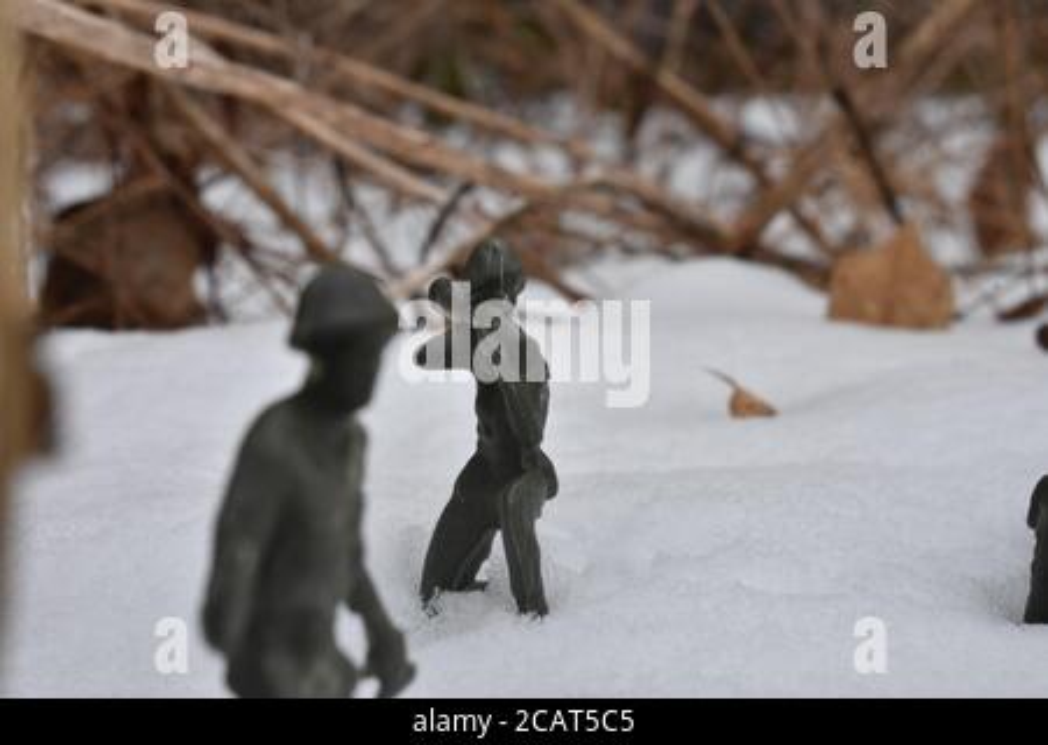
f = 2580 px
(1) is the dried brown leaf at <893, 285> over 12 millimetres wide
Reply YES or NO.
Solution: YES
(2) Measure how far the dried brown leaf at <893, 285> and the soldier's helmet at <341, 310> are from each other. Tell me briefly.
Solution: Around 281 millimetres.
